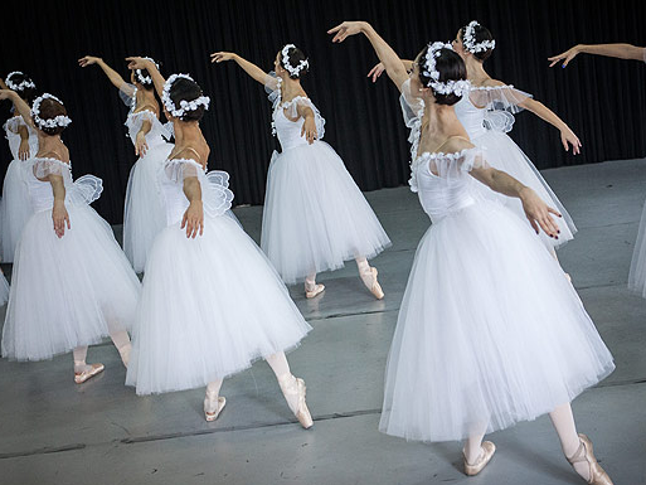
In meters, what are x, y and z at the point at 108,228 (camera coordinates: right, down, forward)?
(-1.16, -0.07, 4.61)

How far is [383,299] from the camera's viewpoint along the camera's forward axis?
504 cm

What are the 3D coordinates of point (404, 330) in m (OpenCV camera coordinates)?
(0.27, 0.29, 2.80)

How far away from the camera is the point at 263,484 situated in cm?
303

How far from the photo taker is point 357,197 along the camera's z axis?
17.3 ft

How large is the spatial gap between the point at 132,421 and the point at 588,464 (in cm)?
209

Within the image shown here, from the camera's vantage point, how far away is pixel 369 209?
5.34 metres

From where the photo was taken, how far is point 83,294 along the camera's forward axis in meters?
4.27

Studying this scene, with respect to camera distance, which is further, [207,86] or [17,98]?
[207,86]

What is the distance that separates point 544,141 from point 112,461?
6490 millimetres

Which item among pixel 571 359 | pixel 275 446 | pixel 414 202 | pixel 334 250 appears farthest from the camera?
pixel 414 202

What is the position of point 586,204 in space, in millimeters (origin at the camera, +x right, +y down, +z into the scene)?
(2091, -300, 6699)

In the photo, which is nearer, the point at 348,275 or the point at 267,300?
the point at 267,300

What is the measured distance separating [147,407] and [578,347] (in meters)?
2.16

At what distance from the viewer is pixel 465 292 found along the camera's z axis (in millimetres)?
2638

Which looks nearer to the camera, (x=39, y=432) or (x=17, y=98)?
(x=39, y=432)

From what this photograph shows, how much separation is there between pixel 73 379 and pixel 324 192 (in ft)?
5.93

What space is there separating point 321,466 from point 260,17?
263 inches

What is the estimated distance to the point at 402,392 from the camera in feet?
8.92

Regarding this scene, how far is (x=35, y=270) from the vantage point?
14.3 feet

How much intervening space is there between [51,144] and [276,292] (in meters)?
1.49

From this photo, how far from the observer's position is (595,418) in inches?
122

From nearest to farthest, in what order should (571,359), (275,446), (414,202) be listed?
(571,359) → (275,446) → (414,202)
